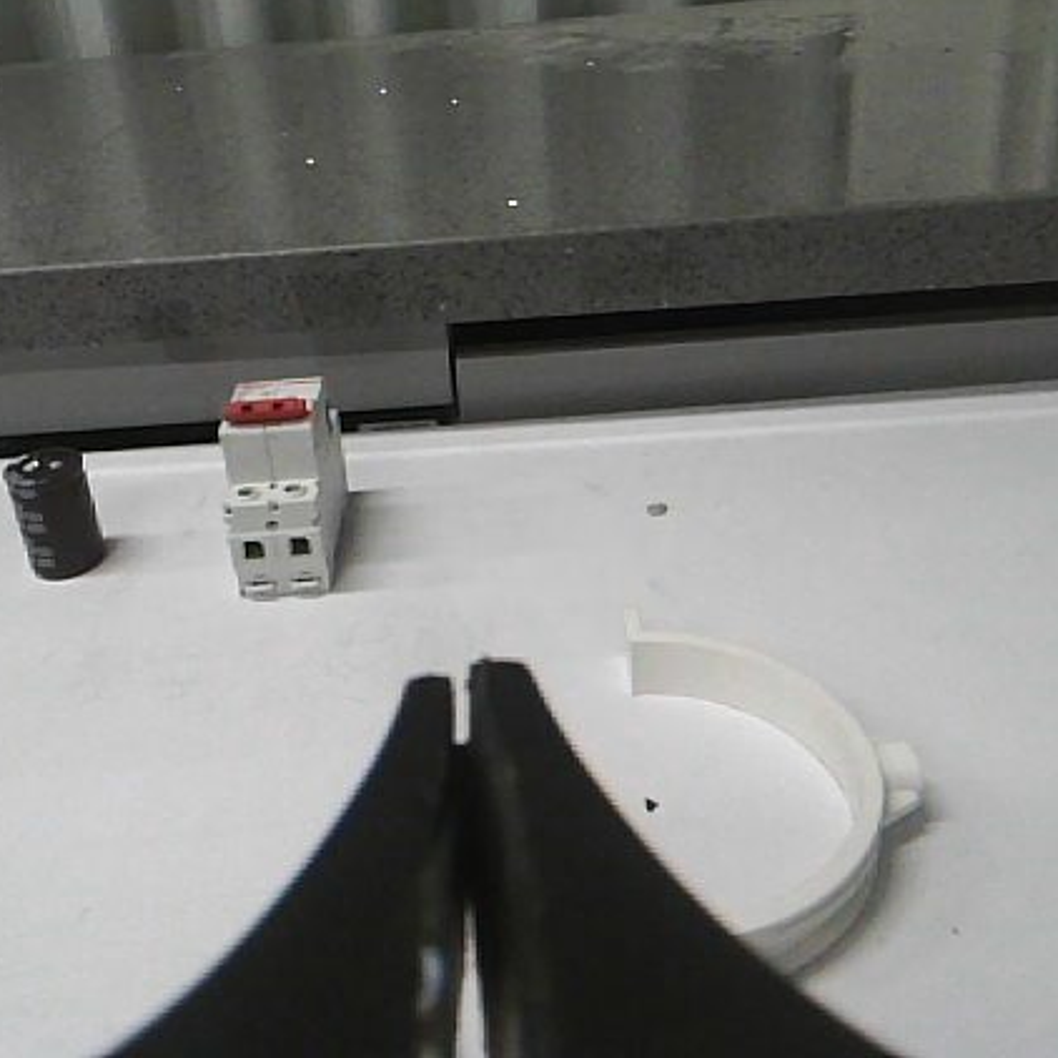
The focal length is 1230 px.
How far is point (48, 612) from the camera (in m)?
0.48
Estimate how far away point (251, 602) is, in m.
0.47
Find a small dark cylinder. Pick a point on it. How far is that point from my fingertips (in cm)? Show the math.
Where the fingertips would meet: pixel (487, 766), depth ≈ 11.7 cm
Small dark cylinder: pixel (48, 487), depth ≈ 48.1 cm
Ahead = object depth − fingertip depth = 48.1 − 11.7 = 36.4 cm
Right of the fingertips ≈ -16.1 cm
Down from the fingertips ≈ -0.9 cm
Distance = √(ahead² + right² + down²) = √(36.4² + (-16.1)² + (-0.9)²) = 39.8 cm
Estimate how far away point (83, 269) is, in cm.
54.3
